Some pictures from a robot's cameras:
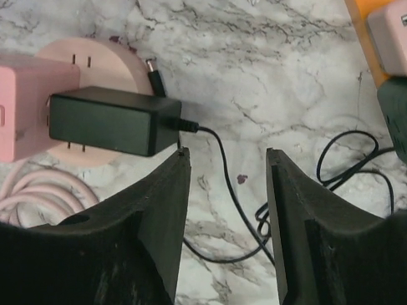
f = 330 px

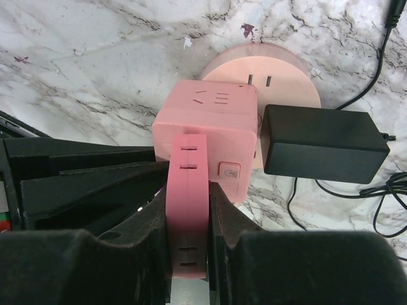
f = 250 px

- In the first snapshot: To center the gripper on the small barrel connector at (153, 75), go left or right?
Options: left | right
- left
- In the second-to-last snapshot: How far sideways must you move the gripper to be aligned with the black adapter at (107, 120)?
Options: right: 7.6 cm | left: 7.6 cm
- left: 7.6 cm
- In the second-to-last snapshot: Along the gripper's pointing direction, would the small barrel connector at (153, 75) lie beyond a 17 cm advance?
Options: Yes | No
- No
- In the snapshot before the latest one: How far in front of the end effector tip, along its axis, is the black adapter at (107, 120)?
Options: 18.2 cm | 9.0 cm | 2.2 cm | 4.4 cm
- 4.4 cm
